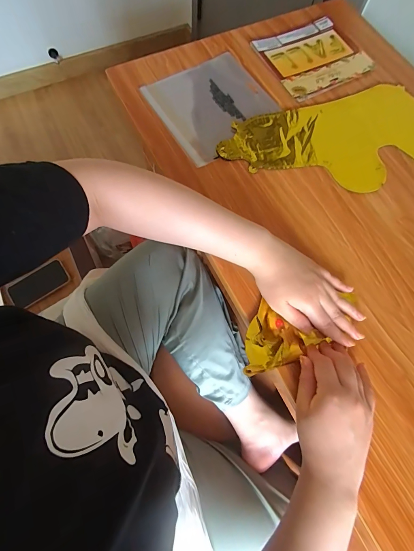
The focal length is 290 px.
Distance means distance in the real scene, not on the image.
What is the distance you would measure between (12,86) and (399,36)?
5.474 feet

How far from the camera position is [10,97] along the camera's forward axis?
1.45m

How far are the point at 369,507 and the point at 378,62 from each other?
739 millimetres

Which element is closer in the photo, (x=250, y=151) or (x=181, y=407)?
(x=250, y=151)

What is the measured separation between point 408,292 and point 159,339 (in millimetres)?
445

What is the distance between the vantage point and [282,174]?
0.47m

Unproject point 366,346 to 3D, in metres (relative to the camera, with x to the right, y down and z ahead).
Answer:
(0.219, 0.098, 0.393)

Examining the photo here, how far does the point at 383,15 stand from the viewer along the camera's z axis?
72.9cm

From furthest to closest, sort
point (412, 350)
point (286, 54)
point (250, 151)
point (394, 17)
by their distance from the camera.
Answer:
point (394, 17), point (286, 54), point (250, 151), point (412, 350)

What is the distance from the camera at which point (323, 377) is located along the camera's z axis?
327mm

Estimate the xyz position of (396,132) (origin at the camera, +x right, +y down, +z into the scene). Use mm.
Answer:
(331, -250, 500)

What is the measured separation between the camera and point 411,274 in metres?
0.42

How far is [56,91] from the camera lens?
145.3 centimetres

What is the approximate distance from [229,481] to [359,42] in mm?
892

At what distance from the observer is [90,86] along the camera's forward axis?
1.42m

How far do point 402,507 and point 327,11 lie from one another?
0.86 meters

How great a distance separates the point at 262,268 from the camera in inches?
14.31

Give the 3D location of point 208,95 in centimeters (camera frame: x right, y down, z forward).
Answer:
(0.3, -33.4, 53.0)

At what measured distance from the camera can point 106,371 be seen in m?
0.32

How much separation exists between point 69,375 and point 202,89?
20.83 inches

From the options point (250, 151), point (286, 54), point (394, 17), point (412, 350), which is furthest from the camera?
point (394, 17)

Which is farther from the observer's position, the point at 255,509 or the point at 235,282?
the point at 255,509
